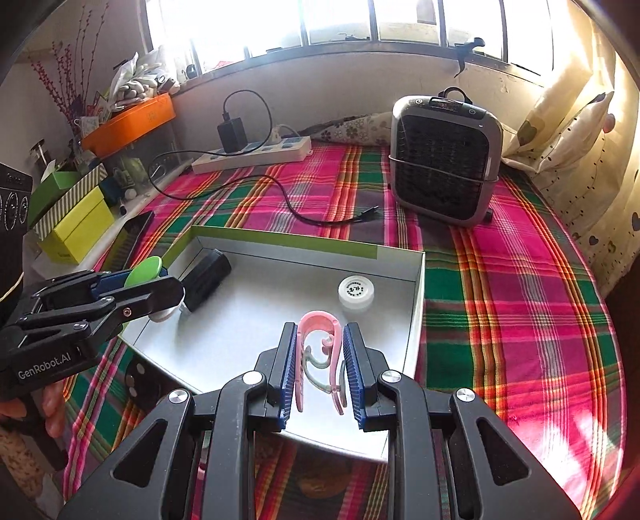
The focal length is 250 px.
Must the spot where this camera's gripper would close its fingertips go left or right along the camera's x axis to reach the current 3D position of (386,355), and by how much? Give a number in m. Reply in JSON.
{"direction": "right", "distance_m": 0.046}

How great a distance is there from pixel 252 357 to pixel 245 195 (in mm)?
254

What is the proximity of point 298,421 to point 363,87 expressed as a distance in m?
0.530

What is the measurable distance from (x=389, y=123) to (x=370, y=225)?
249 millimetres

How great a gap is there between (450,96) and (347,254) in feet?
1.401

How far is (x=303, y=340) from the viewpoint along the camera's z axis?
0.115 meters

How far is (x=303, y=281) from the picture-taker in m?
0.216

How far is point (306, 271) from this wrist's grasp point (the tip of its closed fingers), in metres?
0.100

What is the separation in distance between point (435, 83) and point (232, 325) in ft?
1.721

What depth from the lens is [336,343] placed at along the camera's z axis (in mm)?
110

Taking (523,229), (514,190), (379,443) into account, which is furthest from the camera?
(514,190)

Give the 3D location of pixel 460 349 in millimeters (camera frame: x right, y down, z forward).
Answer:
(105, 60, 154)

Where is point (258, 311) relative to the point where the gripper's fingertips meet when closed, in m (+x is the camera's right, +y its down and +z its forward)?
(-0.051, -0.001, 0.072)

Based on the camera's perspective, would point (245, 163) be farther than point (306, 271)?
Yes

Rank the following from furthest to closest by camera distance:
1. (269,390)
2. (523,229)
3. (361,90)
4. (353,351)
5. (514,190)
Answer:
(361,90) → (514,190) → (523,229) → (353,351) → (269,390)

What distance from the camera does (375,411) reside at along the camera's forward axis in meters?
0.067

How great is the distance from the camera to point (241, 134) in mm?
427

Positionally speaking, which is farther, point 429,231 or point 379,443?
point 429,231

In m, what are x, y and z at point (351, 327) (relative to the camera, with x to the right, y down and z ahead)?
(0.015, 0.027, 0.110)

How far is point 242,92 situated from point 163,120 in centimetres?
20.7

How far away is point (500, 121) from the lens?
33.4 centimetres

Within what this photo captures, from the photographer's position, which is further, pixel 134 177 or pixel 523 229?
pixel 134 177

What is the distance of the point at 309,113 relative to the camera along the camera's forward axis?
45.1 centimetres

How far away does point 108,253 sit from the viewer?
298 millimetres

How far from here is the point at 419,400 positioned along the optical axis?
6.4 centimetres

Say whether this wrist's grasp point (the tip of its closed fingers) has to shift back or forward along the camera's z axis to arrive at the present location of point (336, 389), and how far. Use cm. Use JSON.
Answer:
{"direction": "back", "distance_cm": 2.4}

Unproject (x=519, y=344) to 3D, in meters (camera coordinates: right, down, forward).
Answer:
(0.163, 0.062, 0.142)
